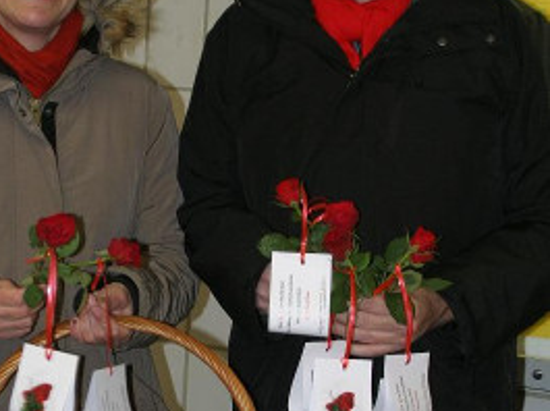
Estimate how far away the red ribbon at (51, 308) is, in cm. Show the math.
Edges: (54, 251), (49, 356)
True span ≈ 13.6 cm
Span in the image = √((54 - 49)² + (356 - 251)²) = 105 px
Focal length ≈ 1200 px
Depth = focal length · true span / span in the image = 1200 · 13.6 / 105 = 155.4 cm
